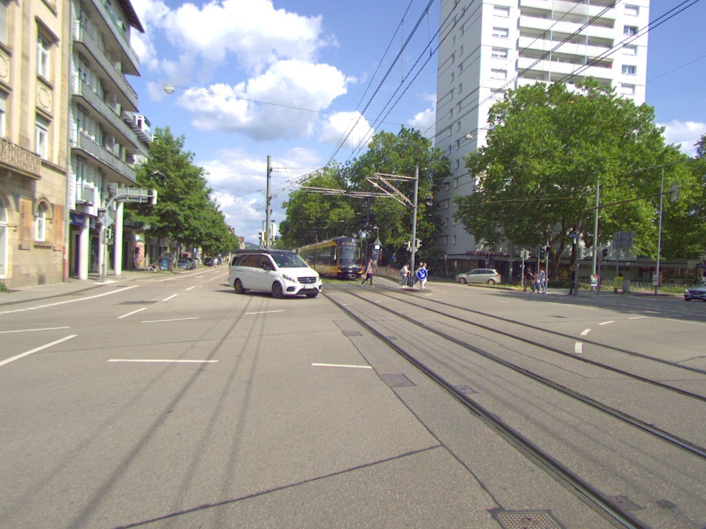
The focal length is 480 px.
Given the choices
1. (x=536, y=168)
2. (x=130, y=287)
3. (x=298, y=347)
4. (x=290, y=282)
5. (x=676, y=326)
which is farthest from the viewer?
(x=536, y=168)

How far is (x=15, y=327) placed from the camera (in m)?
10.1

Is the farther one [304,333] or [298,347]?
[304,333]

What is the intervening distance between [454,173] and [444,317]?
204 feet

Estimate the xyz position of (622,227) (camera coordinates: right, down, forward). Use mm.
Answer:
(24214, -3148, 43971)

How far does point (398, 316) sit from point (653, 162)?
147ft

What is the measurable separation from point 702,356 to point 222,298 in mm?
15804

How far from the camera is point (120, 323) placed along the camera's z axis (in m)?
11.2

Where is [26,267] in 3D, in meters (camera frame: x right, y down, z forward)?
(-14.29, 0.12, 20.93)

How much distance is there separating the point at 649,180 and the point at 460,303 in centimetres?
3990

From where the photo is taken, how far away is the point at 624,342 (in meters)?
10.6

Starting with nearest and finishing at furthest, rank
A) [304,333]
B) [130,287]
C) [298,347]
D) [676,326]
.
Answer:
[298,347] < [304,333] < [676,326] < [130,287]

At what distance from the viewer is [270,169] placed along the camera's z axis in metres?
30.9

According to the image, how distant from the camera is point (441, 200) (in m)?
79.2

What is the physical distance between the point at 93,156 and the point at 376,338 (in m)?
25.1

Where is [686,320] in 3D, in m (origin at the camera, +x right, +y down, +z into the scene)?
(10.85, 1.75, 15.92)

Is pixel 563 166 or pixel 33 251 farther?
pixel 563 166

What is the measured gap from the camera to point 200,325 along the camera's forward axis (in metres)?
10.9

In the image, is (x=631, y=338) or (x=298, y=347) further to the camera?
(x=631, y=338)

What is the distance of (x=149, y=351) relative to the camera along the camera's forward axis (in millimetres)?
7661

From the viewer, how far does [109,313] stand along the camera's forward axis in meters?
13.4

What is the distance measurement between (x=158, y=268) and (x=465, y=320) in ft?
148

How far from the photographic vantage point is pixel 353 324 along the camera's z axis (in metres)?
11.5
